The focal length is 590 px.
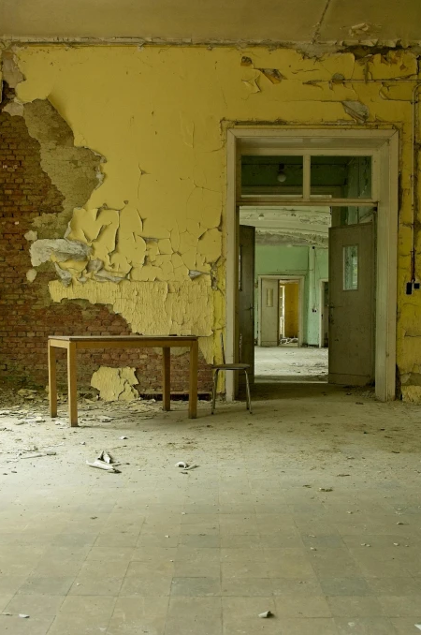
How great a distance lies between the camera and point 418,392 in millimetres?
6079

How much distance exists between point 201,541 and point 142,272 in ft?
13.2

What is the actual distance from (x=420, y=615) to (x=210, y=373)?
441 centimetres

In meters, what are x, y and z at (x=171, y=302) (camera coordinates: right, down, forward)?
(-0.40, -0.16, 6.09)

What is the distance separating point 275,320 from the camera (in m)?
18.6

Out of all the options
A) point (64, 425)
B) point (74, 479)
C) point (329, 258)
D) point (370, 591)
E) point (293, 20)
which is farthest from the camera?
point (329, 258)

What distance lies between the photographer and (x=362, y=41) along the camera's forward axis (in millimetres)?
6023

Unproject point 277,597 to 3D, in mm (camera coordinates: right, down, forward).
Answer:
(217, 906, 1867)

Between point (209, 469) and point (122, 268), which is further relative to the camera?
point (122, 268)

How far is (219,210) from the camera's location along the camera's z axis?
19.9ft

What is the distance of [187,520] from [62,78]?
499cm

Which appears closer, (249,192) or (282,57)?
(282,57)

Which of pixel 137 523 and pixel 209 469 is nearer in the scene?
pixel 137 523

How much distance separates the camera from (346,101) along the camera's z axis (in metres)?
6.06

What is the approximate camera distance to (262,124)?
606 cm

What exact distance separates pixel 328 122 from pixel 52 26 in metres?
2.89

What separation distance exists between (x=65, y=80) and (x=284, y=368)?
5859 mm

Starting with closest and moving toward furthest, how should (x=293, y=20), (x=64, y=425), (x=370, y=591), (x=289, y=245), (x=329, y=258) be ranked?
(x=370, y=591)
(x=64, y=425)
(x=293, y=20)
(x=329, y=258)
(x=289, y=245)

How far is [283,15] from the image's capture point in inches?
221

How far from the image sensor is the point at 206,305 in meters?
6.09

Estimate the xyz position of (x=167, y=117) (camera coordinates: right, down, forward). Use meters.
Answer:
(-0.44, -2.04, 6.07)

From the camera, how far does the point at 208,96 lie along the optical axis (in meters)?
6.05

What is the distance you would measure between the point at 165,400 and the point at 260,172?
4.21 meters
